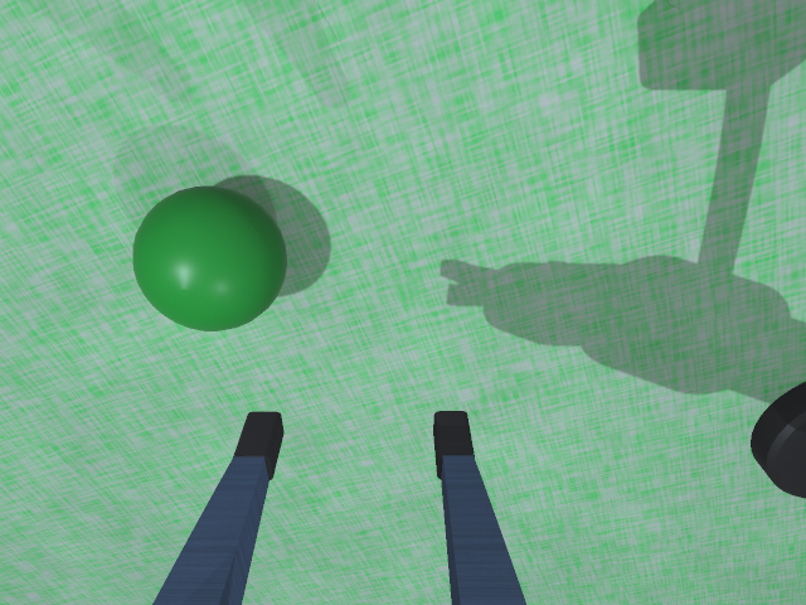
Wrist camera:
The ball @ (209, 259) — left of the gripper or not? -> yes
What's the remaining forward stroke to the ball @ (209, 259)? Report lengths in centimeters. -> The ball @ (209, 259) is 7.8 centimeters ahead.
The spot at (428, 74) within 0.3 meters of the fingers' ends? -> yes
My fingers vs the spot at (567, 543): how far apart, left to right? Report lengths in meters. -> 0.138 meters to the right, more or less.
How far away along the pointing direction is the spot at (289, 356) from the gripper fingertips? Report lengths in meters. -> Around 0.135 meters forward.
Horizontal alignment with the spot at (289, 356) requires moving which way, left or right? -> From what I can see, left.
